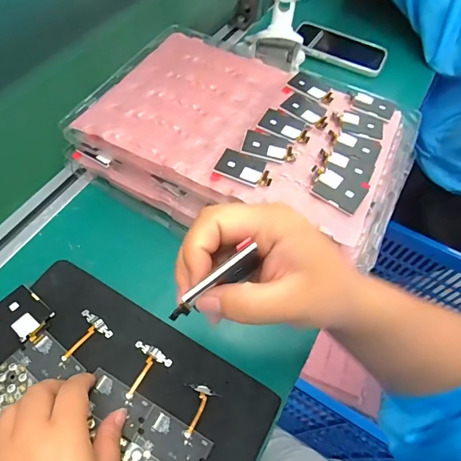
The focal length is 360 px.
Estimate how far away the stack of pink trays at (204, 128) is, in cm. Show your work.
Endpoints: (68, 114), (388, 225)
Real span ≈ 40.1 cm
Apparent span = √((388 - 68)² + (225 - 114)²) = 339 px
Distance from the camera = focal length · real span / apparent span = 360 · 40.1 / 339 = 42.6 cm
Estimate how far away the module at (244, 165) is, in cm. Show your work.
Endpoints: (215, 164), (269, 183)
Real span ≈ 5.8 cm
Apparent span = √((269 - 215)² + (183 - 164)²) = 57 px
Distance from the camera = focal length · real span / apparent span = 360 · 5.8 / 57 = 36.6 cm
